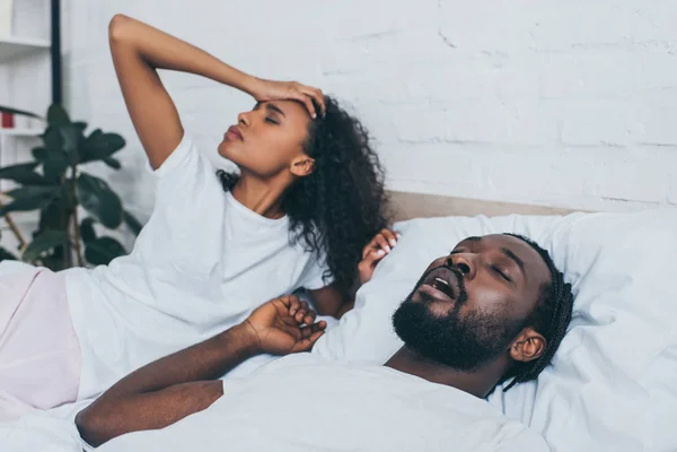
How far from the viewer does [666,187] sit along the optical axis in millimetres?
1163

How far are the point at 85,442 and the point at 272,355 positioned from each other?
0.39 meters

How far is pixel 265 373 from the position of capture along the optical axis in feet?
3.34

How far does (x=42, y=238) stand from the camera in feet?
6.91

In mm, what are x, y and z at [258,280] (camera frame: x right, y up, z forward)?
(-181, -124, 1478)

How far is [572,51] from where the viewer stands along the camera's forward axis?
4.14 ft

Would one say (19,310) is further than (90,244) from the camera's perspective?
No

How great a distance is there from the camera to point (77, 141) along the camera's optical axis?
2148 millimetres

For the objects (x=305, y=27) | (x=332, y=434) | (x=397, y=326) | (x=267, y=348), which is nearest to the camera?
(x=332, y=434)

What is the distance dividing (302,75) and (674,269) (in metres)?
1.14

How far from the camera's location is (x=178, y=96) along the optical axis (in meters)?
2.21

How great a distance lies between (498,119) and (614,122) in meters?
0.25

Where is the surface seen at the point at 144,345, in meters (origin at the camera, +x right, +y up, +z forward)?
(-0.41, -0.25, 1.39)

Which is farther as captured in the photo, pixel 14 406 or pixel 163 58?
pixel 163 58

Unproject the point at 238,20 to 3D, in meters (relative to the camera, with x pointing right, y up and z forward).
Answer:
(-0.30, 0.62, 1.98)

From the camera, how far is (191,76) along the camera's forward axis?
7.02ft

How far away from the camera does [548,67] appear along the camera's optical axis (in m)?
1.30

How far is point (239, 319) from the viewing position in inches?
57.7

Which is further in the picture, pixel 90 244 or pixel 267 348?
pixel 90 244

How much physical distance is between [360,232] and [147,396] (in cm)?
66

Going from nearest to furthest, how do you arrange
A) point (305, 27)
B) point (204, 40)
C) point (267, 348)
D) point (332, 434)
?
point (332, 434) → point (267, 348) → point (305, 27) → point (204, 40)

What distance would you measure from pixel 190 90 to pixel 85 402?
3.90 feet

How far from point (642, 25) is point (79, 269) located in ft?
4.24
